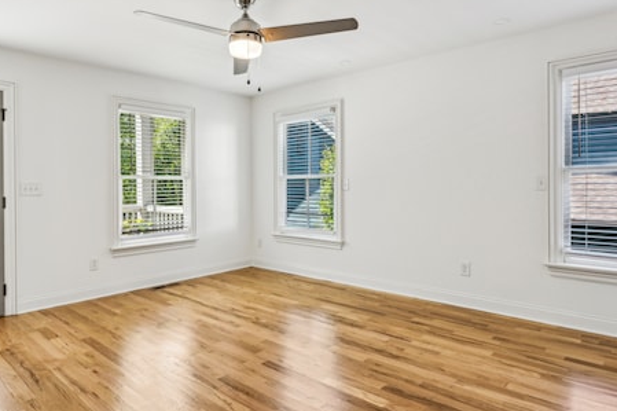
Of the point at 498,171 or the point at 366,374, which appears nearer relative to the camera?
the point at 366,374

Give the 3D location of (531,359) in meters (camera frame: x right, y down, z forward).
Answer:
(1.56, 1.08, 3.27)

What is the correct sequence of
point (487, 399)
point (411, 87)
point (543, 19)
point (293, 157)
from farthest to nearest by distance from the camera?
point (293, 157) → point (411, 87) → point (543, 19) → point (487, 399)

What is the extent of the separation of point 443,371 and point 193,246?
3.70 metres

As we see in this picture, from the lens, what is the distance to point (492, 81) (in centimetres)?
426

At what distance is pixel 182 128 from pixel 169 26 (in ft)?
7.24

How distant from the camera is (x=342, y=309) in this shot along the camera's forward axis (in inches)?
172

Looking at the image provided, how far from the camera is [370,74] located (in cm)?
507

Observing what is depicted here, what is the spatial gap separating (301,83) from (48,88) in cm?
306

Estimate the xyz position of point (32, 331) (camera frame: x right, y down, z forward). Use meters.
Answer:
(-2.41, 1.10, 3.55)

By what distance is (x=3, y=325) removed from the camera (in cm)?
370

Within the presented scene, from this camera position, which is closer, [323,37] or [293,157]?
[323,37]

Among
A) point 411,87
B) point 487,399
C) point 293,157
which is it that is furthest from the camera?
point 293,157

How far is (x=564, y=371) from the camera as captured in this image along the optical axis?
3.08m

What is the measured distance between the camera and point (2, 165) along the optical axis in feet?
12.7

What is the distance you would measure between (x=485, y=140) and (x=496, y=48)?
2.87ft

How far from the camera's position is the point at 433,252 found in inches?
186

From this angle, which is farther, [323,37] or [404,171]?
[404,171]

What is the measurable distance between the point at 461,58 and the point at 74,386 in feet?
14.4

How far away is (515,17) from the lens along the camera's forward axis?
12.0 feet

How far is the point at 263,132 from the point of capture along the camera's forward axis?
628 centimetres

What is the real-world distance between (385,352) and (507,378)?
795 mm

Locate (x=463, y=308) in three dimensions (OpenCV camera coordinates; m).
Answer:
(1.53, 1.02, 4.50)
